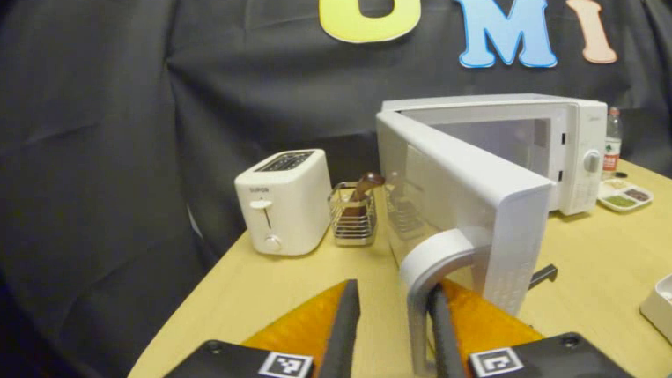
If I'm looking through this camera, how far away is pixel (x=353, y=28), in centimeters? 67.7 centimeters
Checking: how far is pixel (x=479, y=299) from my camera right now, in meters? 0.114 meters
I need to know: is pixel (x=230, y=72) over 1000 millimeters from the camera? no
